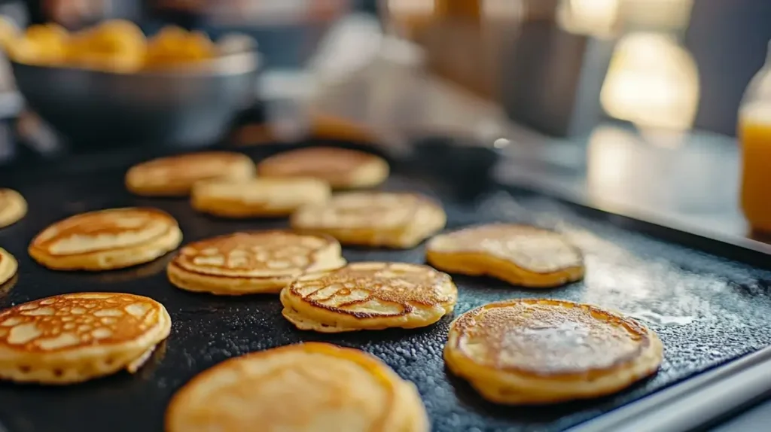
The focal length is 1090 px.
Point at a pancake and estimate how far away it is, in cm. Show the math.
Location: (549, 351)
Endpoints: (444, 350), (662, 353)
Size in pixels = sqrt((662 - 444)**2 + (353 - 350)**2) = 218 px
Actual size ~ 9.0 cm
Depth = focal length * actual size / size in pixels = 1090 * 9.0 / 218 = 45.0 cm
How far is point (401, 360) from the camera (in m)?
0.462
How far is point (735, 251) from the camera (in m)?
0.534
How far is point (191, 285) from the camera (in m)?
0.517
